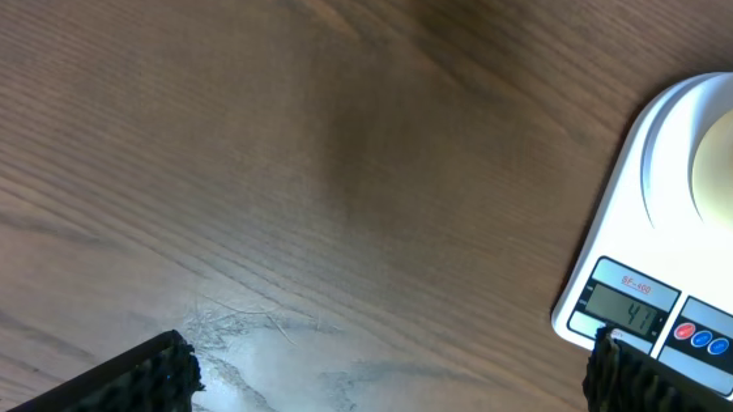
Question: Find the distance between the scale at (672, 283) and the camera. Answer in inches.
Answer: 11.3 in

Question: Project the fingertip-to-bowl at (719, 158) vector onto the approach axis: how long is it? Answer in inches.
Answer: 6.3 in

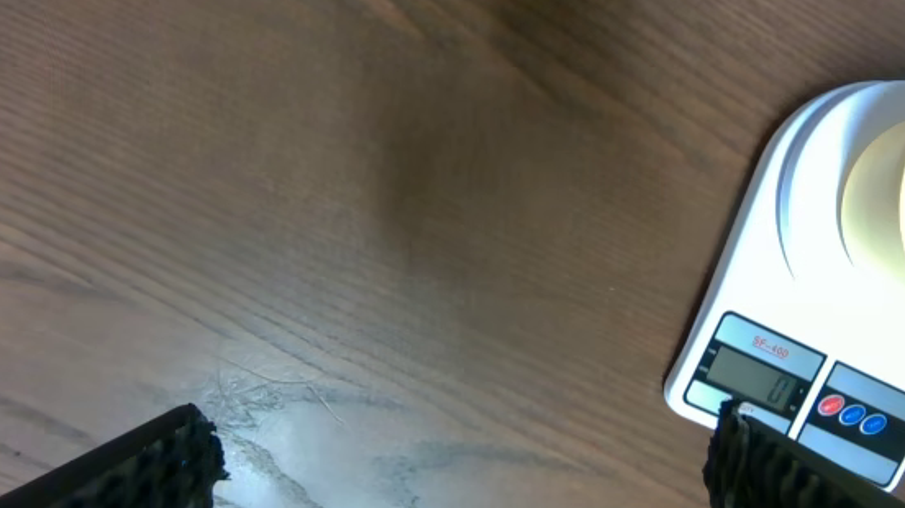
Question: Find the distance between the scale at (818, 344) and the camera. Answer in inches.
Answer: 11.4 in

